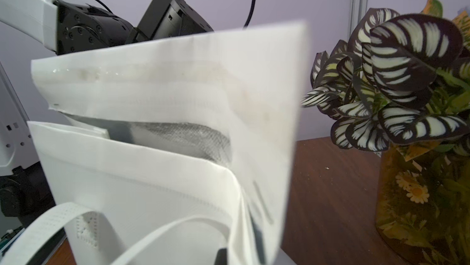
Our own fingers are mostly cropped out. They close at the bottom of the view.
**Question:** you're the gripper. is the plant jar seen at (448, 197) less than 17 inches from your fingertips? True or false?
**Answer:** True

